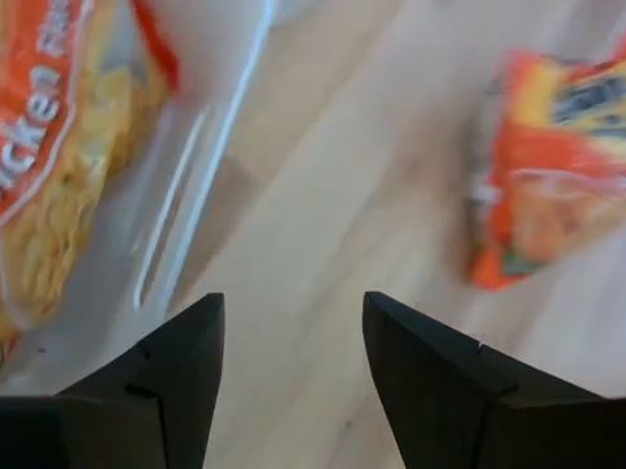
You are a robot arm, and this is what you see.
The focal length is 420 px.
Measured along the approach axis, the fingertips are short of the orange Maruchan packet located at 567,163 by 10.3 centimeters.
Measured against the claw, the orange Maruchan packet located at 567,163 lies right.
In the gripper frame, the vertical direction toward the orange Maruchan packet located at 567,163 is up.
